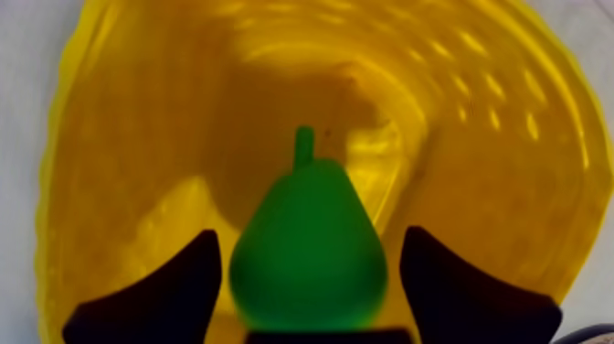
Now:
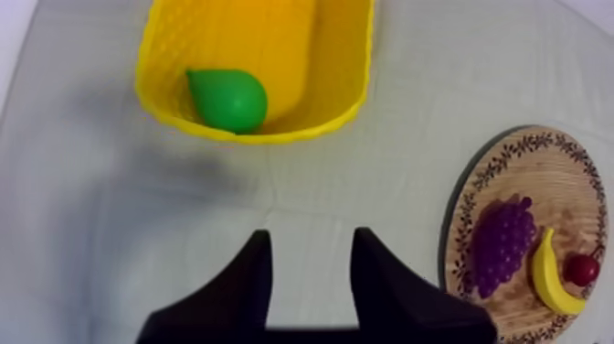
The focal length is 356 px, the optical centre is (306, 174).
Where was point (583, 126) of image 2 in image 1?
out of view
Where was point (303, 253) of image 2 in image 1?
out of view
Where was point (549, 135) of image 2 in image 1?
out of view
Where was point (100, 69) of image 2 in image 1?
[17, 148]
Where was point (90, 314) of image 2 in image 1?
out of view
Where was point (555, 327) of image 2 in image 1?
out of view
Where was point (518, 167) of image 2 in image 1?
out of view
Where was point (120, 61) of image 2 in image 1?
[44, 146]
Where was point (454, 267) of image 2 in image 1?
out of view
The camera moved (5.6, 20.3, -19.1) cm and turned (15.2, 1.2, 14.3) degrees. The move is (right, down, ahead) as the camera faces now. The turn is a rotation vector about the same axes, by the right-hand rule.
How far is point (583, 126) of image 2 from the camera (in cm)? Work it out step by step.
Match in image 1: out of view, so can't triangulate
Depth ≈ 42.2 cm
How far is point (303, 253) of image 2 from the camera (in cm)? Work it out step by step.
Match in image 1: out of view, so can't triangulate
Depth ≈ 37.9 cm
